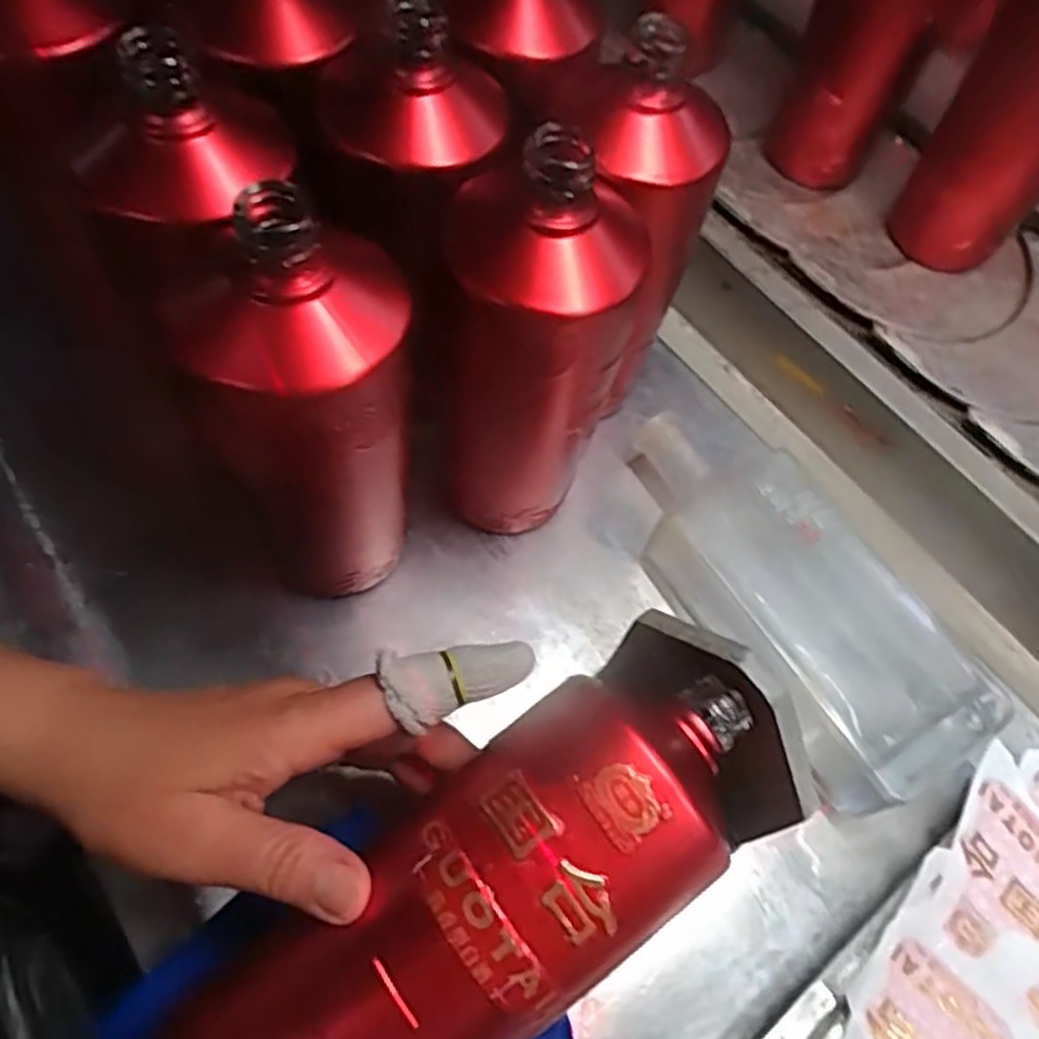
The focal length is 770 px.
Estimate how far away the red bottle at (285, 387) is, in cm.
31.6
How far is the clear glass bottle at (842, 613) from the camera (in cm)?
40.7
